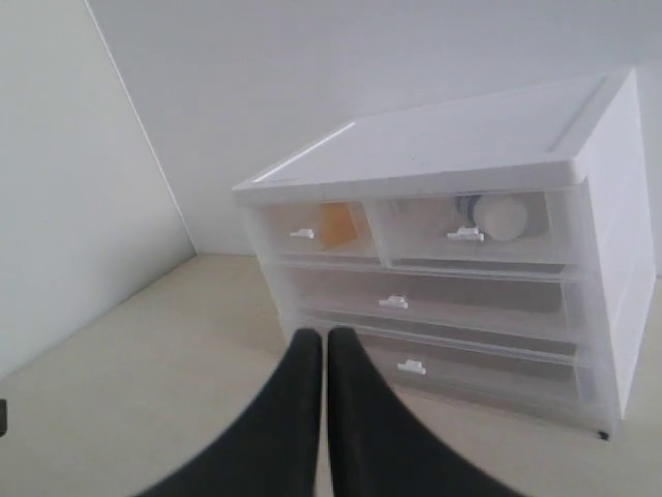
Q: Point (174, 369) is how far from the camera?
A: 0.703m
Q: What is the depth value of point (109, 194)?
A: 0.951m
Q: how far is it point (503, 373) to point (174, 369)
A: 0.448m
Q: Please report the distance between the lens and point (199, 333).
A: 0.774m
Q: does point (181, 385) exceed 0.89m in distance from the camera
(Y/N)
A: N
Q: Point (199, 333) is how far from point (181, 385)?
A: 0.122m
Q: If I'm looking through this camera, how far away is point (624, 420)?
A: 0.420m
